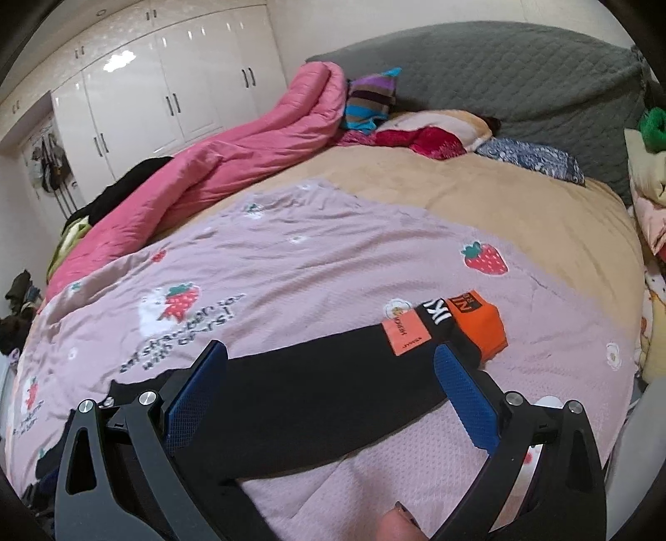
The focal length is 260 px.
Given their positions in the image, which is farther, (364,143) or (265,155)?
(364,143)

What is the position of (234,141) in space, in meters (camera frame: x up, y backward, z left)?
(0.539, -0.887, 0.394)

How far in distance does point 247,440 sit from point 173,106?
104.00 inches

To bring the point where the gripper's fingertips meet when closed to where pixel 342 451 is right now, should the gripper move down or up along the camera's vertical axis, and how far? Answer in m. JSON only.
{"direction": "down", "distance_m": 0.112}

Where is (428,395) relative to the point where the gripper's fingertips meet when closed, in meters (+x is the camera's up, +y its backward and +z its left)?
(-0.073, -0.070, -0.087)

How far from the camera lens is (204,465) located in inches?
6.62

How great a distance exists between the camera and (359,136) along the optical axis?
1006mm

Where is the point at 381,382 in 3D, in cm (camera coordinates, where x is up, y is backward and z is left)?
(-10.2, -22.3, -4.8)

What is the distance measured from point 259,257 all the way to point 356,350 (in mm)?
261

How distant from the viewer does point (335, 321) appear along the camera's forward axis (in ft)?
0.966

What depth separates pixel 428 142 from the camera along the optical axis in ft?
2.441

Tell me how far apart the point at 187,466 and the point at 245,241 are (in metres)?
0.411

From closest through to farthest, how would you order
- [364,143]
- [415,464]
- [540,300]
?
[415,464] → [540,300] → [364,143]

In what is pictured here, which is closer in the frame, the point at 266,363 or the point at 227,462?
the point at 227,462

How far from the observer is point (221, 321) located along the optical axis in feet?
1.078

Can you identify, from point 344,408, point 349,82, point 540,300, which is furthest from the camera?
point 349,82

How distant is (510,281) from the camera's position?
269mm

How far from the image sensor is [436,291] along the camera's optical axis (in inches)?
11.62

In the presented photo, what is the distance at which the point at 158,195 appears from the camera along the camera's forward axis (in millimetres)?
646

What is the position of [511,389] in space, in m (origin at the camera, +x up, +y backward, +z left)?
(-0.108, -0.175, -0.168)

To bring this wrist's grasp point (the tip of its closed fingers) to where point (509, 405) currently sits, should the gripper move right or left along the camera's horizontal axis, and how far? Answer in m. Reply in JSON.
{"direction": "right", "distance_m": 0.056}

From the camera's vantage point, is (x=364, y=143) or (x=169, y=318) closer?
(x=169, y=318)

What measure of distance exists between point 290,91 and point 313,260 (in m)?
1.199

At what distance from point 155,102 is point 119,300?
7.439 ft

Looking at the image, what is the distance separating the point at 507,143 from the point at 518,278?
717mm

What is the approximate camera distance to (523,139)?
66.6 centimetres

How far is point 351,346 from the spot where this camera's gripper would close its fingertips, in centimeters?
14.1
